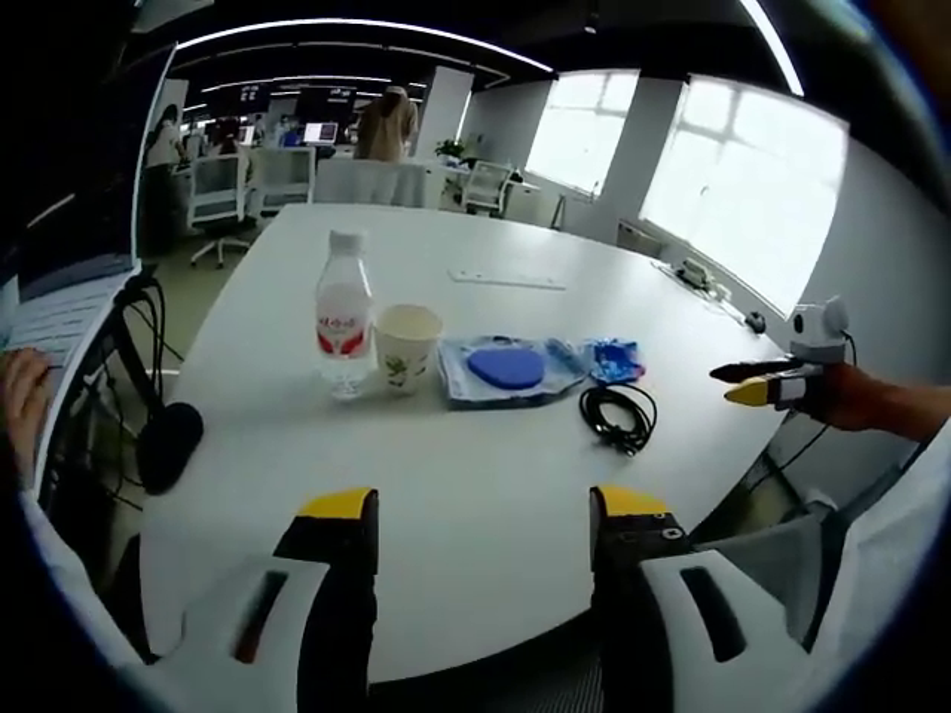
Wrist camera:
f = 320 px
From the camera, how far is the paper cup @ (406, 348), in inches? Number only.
11.6
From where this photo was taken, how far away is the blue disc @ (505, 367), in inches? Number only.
16.0
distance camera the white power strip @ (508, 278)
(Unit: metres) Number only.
0.684
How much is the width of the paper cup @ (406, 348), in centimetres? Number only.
6.0
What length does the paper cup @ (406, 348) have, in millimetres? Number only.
95
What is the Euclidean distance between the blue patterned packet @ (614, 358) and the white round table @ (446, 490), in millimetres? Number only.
362
